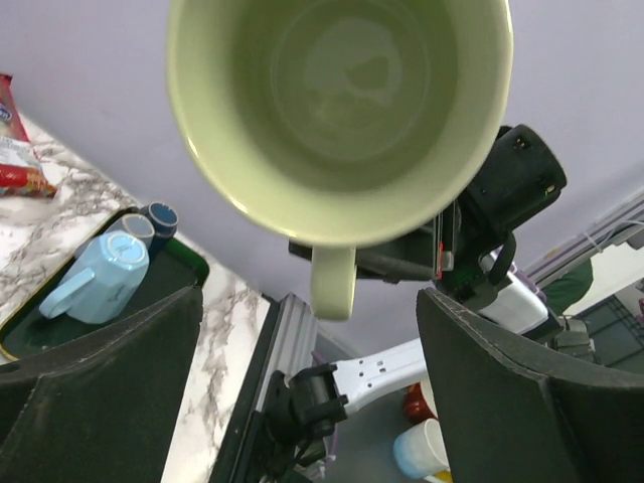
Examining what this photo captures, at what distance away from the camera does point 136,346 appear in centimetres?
9.9

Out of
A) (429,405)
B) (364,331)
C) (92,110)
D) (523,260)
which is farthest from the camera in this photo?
(364,331)

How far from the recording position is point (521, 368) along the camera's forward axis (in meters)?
0.07

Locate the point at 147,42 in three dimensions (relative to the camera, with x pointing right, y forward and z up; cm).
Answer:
(-28.4, 62.5, 32.6)

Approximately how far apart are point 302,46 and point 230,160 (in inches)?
2.38

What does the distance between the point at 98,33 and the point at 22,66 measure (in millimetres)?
158

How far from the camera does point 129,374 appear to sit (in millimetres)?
95

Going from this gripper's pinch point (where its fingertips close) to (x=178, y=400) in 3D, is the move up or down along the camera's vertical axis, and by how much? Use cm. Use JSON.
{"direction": "down", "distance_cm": 3.1}

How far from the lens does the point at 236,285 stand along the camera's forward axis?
765 mm

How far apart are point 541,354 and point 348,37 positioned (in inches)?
5.03

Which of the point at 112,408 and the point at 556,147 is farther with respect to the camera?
the point at 556,147

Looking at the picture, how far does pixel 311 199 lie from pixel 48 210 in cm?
59.3

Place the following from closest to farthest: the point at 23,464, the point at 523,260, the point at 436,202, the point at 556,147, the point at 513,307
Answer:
the point at 23,464
the point at 436,202
the point at 513,307
the point at 556,147
the point at 523,260

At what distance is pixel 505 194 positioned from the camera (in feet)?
0.91

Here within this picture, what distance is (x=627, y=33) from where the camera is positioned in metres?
0.55

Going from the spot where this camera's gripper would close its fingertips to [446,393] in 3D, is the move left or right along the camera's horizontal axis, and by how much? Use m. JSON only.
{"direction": "right", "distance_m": 0.042}

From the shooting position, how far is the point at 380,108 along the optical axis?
0.516 ft

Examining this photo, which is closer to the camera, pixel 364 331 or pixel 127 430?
pixel 127 430

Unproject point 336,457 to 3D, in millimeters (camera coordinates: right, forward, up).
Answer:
(20, 661, -356)

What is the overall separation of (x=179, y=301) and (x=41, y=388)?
6.2cm

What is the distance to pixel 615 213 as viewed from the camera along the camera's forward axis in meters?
0.68

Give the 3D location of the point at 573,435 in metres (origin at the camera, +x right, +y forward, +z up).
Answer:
(0.037, 0.057, -0.028)

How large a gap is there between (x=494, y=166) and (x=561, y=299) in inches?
42.38

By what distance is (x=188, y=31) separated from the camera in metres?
0.11

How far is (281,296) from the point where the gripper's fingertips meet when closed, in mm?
726

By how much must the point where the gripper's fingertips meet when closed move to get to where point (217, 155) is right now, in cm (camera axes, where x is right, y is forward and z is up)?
(-2.7, -2.7, 4.7)

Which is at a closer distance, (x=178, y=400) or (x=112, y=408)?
(x=112, y=408)
